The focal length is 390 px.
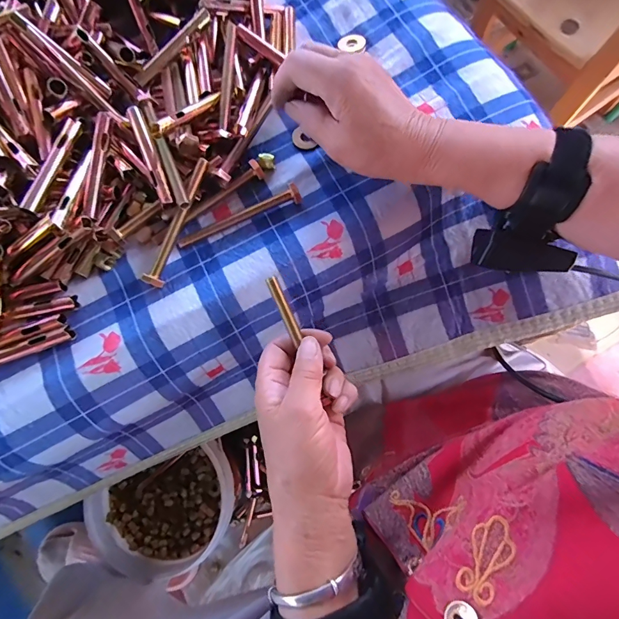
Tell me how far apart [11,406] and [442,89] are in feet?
1.394

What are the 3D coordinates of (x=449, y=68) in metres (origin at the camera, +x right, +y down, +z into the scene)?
(0.123, -0.211, 0.340)

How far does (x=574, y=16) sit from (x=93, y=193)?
0.782m

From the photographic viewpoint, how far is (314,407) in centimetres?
24.8

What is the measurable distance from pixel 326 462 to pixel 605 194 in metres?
0.247

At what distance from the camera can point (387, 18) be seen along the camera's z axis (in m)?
0.353

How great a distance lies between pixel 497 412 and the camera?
0.326m

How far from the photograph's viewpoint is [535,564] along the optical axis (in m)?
0.171

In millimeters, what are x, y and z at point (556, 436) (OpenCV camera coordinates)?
(141, 73, 222)

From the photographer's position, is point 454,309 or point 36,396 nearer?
point 36,396

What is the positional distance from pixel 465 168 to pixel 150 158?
23.1 centimetres

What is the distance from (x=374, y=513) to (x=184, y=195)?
26.4cm

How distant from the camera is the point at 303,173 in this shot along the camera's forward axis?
327 mm

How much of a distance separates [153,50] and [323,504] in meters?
0.405

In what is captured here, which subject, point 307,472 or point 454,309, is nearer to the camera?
point 307,472

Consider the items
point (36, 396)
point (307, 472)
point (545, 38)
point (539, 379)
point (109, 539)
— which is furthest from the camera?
point (545, 38)

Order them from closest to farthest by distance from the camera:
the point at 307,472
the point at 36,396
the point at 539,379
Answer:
the point at 307,472 < the point at 36,396 < the point at 539,379

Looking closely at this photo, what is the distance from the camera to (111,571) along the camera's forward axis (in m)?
0.539

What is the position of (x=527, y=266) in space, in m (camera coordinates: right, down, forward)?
(0.172, -0.034, 0.305)

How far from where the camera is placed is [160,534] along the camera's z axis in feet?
1.945

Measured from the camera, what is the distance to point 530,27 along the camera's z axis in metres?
0.656

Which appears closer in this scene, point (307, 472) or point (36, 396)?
point (307, 472)

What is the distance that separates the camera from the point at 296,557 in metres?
0.226
